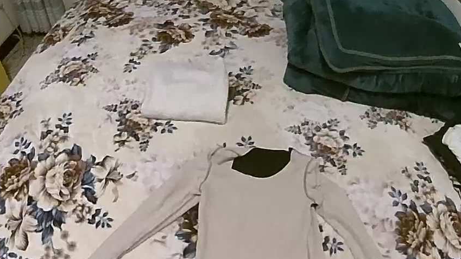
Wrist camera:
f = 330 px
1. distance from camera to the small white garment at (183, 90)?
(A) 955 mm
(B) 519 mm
A
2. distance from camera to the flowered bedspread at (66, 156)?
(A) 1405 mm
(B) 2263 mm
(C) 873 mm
C
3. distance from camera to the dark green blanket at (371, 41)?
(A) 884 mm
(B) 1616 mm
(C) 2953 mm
A
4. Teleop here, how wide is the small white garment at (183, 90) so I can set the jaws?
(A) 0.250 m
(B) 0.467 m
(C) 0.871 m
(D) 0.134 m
A
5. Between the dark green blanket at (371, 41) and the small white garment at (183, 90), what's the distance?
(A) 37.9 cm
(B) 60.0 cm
B
